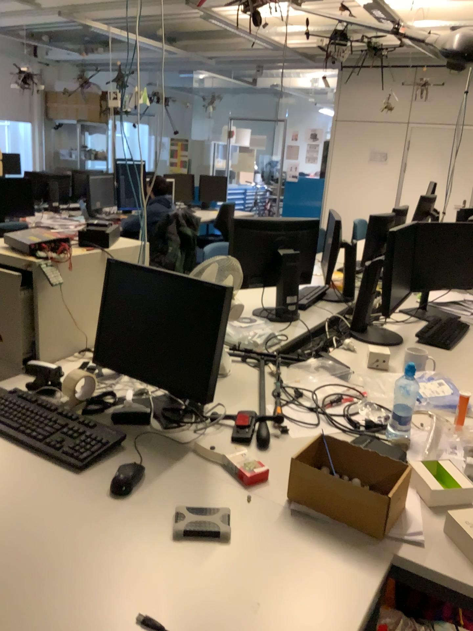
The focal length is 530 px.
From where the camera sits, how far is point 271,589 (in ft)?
3.21

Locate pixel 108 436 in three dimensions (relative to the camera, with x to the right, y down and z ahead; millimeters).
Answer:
(-343, 345, 1425)

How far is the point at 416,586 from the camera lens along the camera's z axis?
1187 mm

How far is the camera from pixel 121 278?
161cm

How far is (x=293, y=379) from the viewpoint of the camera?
191cm

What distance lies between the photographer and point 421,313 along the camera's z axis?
9.16 ft

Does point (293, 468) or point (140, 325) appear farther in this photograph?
point (140, 325)

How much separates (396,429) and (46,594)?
106cm

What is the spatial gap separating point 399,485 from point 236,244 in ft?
5.29

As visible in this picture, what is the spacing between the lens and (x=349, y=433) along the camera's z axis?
5.10ft

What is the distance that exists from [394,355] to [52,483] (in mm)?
1518

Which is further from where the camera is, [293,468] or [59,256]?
[59,256]

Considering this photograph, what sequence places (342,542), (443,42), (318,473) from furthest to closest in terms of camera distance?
1. (443,42)
2. (318,473)
3. (342,542)

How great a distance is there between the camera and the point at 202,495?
1234mm

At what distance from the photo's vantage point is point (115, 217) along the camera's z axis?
87.0 inches

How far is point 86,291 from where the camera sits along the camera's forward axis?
6.66 ft

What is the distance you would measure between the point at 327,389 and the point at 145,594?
3.47ft

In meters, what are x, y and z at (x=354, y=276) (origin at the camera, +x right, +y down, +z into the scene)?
(0.71, -0.19, 3.12)

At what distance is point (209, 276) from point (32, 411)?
0.68 meters

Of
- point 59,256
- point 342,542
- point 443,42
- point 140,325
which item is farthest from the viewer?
point 443,42

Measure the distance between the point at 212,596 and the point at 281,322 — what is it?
1.58 metres

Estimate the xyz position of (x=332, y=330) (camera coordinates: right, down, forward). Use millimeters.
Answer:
(464, 104, 2523)

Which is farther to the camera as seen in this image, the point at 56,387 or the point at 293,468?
the point at 56,387
